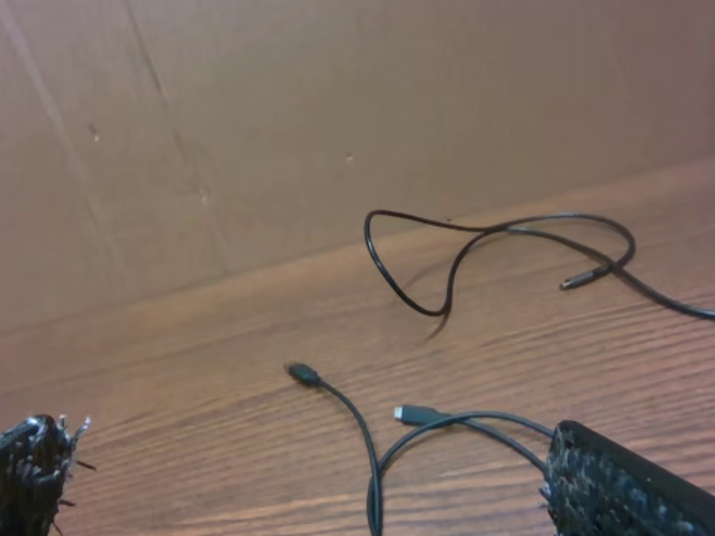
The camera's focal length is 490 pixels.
What's the distance between the brown cardboard wall at pixel (288, 121) and the point at (443, 125) (cm)? Format: JSON
Answer:
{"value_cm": 18}
camera to the point at (453, 81) distance pls
Use cm. Format: JSON
Answer:
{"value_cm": 56}
Camera distance of the brown cardboard wall at pixel (288, 121) (cm)? Format: JSON
Answer:
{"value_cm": 57}
The point at (562, 387): less than 20cm from camera? Format: JSON
Answer:
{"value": false}
What depth would a depth sensor at the camera report for the point at (478, 253) (cm)? Format: JSON
Answer:
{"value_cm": 53}
